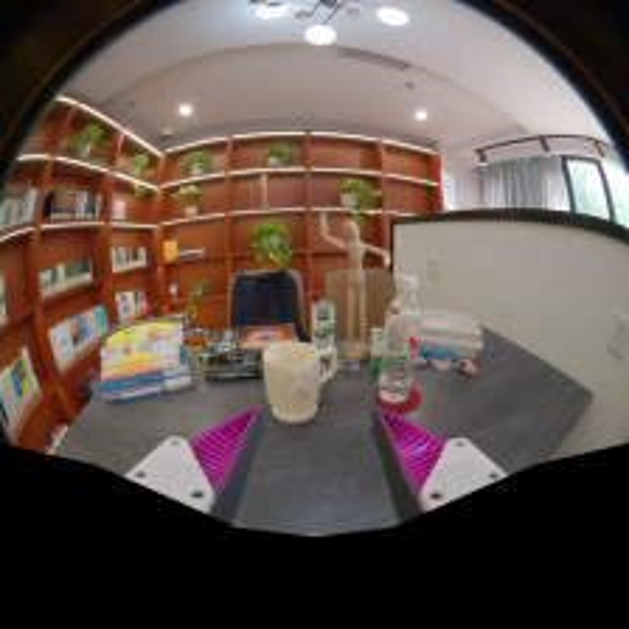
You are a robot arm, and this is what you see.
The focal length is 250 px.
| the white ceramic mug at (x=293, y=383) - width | 0.086 meters |
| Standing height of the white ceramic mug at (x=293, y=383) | 0.111 meters |
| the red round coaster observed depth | 0.413 meters |
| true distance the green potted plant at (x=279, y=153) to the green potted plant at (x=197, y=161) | 0.851 meters |
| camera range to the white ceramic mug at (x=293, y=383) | 0.345 meters |
